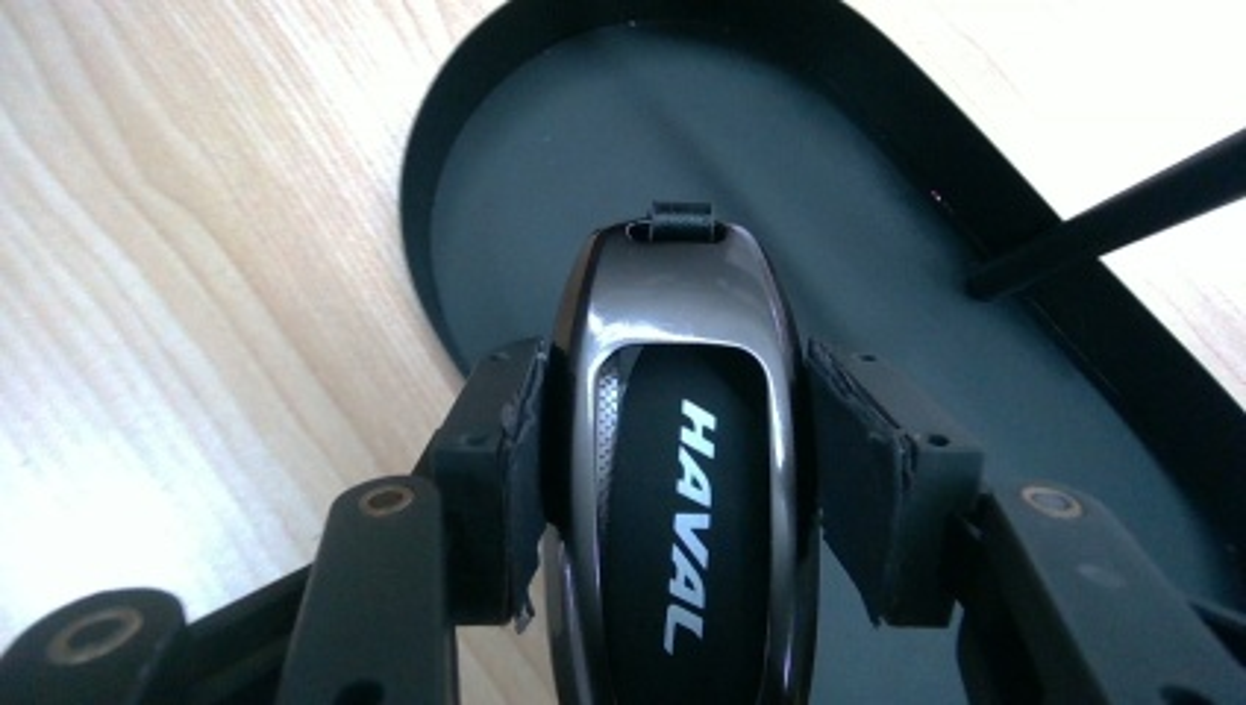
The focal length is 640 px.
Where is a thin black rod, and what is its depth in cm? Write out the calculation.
Pixel: (1118, 207)
Opposite edges: (1102, 204), (1124, 246)
Size in pixels = √((1124 - 1102)² + (246 - 204)²) = 47 px
Real size ≈ 1.1 cm
Distance = focal length · real size / size in pixels = 640 · 1.1 / 47 = 15.0 cm
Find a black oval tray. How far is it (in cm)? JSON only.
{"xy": [486, 189], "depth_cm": 19.7}
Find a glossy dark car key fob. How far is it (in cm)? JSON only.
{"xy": [677, 442], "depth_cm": 8.3}
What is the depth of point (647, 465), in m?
0.08
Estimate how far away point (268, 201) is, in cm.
19.5
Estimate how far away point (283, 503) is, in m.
0.18
